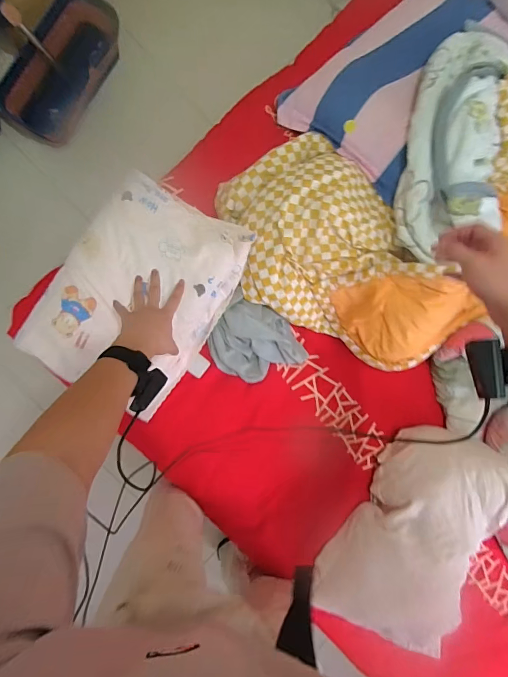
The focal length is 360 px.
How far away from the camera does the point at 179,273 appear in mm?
782

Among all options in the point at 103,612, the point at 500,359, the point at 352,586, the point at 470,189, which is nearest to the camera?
the point at 500,359

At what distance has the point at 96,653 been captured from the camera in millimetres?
222

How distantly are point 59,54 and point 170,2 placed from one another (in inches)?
20.92

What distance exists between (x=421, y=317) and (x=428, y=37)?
75.3 cm

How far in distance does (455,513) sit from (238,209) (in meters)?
0.89

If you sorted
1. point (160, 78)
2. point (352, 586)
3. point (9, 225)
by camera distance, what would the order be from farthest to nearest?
1. point (160, 78)
2. point (9, 225)
3. point (352, 586)

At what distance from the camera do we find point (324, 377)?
3.215 ft

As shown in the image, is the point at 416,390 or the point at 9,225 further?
the point at 9,225

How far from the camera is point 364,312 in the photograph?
917 mm

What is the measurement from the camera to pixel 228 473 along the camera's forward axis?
93.0cm

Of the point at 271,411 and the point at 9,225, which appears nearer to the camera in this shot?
the point at 271,411

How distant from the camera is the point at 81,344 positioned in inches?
30.62

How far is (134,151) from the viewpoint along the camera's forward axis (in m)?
1.66

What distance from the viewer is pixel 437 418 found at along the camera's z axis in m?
1.03

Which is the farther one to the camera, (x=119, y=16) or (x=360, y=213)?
(x=119, y=16)

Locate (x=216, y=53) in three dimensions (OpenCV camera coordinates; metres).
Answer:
(-0.172, -1.305, 1.648)

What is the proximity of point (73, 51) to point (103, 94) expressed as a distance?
0.16 meters

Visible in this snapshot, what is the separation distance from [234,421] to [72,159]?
129.3 centimetres

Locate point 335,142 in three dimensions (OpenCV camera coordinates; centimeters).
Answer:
(21.1, -50.7, 93.0)

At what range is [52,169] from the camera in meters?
1.42

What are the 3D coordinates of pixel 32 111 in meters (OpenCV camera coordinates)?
(-0.821, -0.839, 1.334)

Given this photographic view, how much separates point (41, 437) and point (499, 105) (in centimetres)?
112.3
